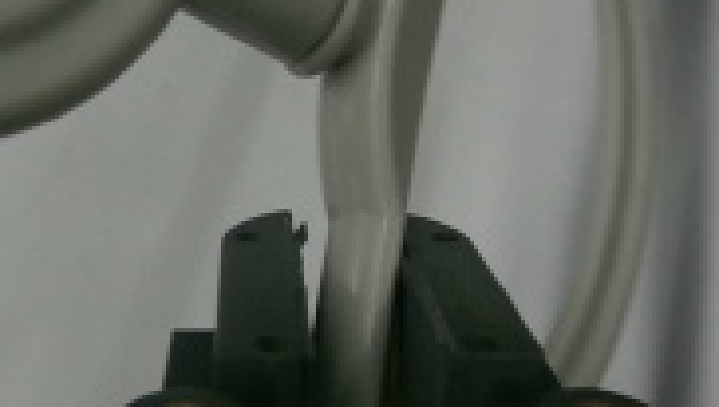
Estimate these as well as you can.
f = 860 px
> Are the camera and the spot at pixel column 487, row 116 separated by more than 5.2 in?
Yes
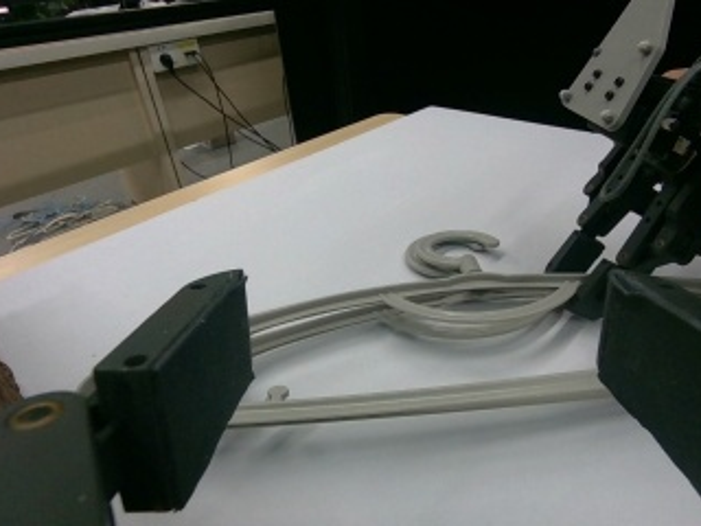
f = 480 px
> Are the camera and the spot at pixel column 3, row 312 separated by more than 30 in?
No
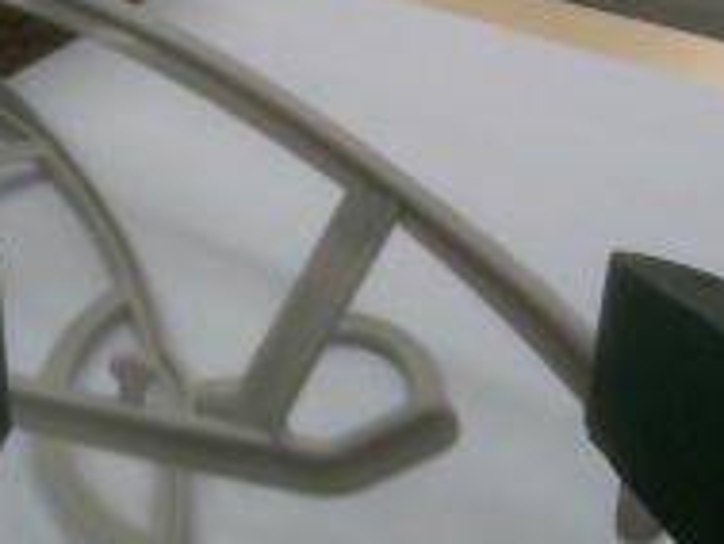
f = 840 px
> Are the camera and the spot at pixel column 699, row 124 separated by more than 22 in?
No
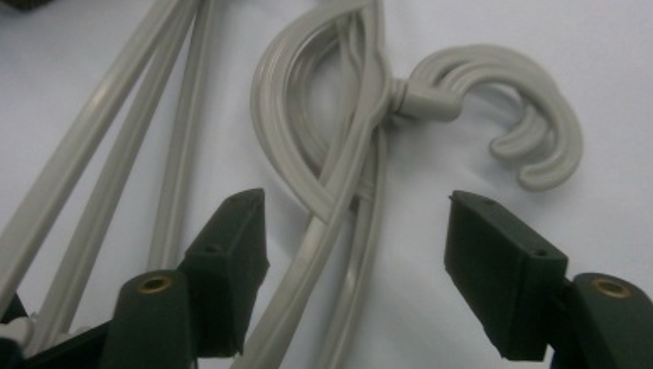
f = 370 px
> Are the camera and the spot at pixel column 178, row 219 separated by more than 5 in?
Yes
